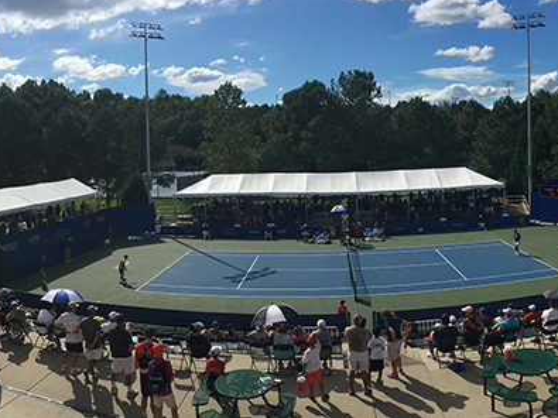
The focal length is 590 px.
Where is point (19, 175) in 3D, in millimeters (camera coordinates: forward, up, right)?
(55794, 2881, -21961)

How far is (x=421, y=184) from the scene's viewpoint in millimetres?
40779

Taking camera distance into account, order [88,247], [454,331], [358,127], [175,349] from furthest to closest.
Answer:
[358,127] > [88,247] > [175,349] > [454,331]

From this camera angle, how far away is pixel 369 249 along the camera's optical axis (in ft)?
105

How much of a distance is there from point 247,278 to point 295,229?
1100 cm

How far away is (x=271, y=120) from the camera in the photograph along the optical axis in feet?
202

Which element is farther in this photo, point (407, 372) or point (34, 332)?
point (34, 332)

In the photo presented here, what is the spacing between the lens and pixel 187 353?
1365cm

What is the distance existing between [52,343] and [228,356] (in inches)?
162

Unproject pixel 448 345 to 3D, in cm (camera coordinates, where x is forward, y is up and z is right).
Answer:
(1126, -268, 332)

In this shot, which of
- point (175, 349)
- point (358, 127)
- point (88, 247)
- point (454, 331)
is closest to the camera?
point (454, 331)

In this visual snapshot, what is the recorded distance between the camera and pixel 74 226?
33.5m

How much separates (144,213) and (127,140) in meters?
26.6

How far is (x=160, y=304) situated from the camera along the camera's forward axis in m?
22.9

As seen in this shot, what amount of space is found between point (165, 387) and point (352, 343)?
122 inches

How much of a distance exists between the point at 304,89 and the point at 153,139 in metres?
17.7

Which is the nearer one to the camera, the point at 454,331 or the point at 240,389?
the point at 240,389

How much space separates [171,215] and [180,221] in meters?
4.10

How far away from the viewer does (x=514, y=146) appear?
5768cm

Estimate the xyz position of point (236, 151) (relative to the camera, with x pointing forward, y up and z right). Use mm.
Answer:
(68320, 6436, -4472)

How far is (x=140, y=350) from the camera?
410 inches

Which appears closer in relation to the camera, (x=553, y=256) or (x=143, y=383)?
(x=143, y=383)

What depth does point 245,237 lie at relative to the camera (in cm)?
3752
